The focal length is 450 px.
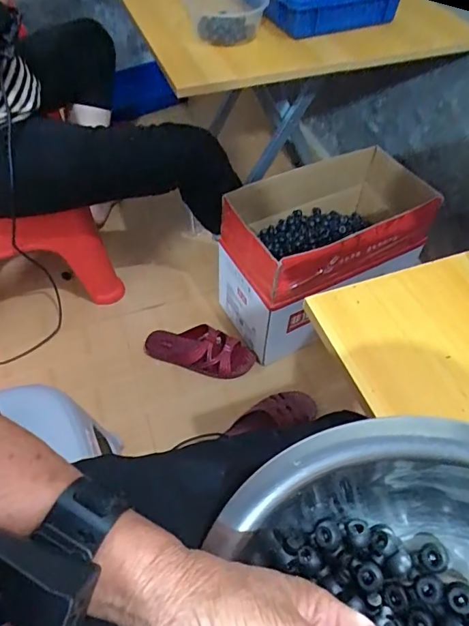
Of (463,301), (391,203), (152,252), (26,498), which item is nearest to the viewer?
(26,498)

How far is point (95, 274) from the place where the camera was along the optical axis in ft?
3.23

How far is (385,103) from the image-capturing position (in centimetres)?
115.2

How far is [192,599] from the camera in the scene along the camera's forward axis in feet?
0.78

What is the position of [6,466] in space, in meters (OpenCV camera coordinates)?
(-0.132, 0.089, 0.257)

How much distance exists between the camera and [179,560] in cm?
25.4

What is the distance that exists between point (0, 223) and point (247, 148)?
0.95 meters

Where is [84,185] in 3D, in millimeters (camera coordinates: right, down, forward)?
(-272, -232, 808)

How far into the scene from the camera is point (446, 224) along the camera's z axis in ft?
3.31

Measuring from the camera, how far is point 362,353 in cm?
39.5

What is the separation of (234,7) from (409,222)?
0.51 m

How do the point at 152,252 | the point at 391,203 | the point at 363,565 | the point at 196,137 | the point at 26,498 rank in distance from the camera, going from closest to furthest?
the point at 26,498 < the point at 363,565 < the point at 196,137 < the point at 391,203 < the point at 152,252

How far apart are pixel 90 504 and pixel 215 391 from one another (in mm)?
673

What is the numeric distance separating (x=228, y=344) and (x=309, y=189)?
0.37m

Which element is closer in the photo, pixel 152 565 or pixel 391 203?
pixel 152 565

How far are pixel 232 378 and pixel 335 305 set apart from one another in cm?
54.2

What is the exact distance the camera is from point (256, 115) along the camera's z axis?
1.36 metres

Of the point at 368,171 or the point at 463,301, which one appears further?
the point at 368,171

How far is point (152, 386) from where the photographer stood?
0.93 meters

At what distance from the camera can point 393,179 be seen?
3.146ft

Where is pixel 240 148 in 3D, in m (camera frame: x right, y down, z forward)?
(0.022, -0.551, 1.491)

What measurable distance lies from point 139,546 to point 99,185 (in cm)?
69.8

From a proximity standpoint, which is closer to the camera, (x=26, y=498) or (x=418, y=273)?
(x=26, y=498)
